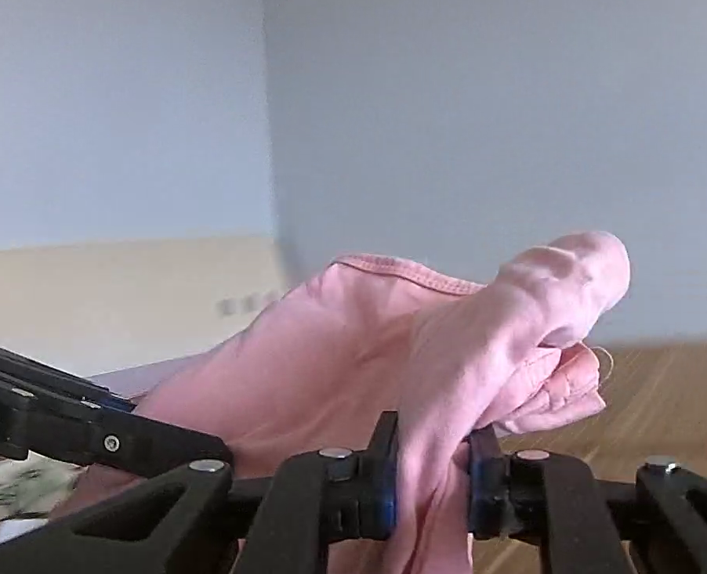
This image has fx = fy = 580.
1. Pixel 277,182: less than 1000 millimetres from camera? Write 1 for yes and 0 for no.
0
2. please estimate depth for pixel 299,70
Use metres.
approx. 2.513 metres
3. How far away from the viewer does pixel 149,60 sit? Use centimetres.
approx. 219.5 centimetres
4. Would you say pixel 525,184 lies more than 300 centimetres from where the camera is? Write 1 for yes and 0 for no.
0
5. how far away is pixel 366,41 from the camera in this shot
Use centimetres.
approx. 225.0 centimetres
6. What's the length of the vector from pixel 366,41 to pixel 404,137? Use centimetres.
approx. 47.0 centimetres
